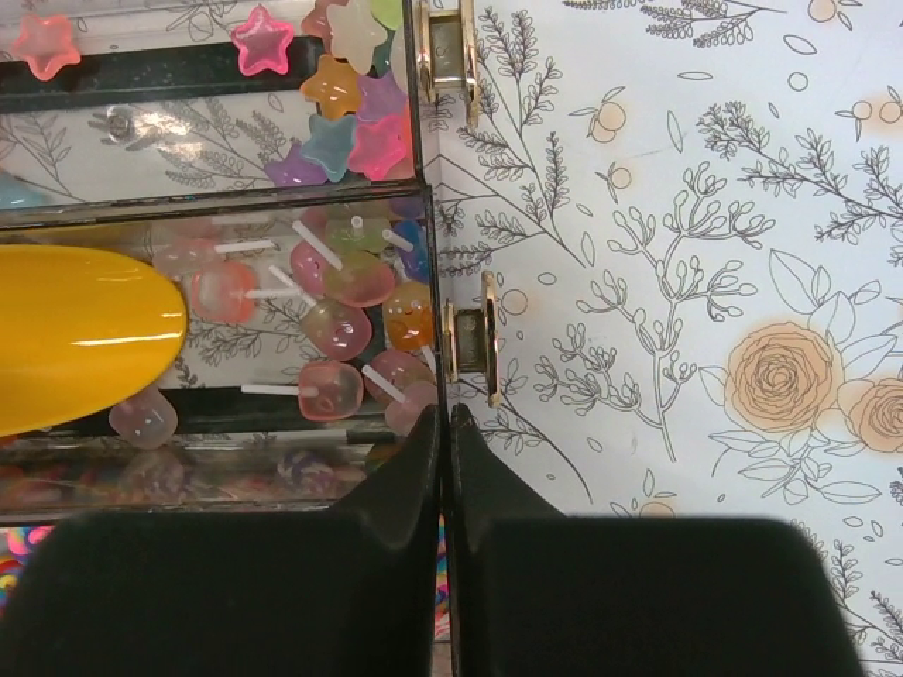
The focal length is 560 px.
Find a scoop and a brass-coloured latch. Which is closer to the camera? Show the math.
Scoop: at (107, 318), depth ≈ 19.2 cm
Brass-coloured latch: at (469, 327), depth ≈ 15.7 cm
Comparison: 15.7 < 19.2
Answer: brass-coloured latch
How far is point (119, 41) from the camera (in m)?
0.190
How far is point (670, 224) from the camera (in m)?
0.187
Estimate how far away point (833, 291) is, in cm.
18.7
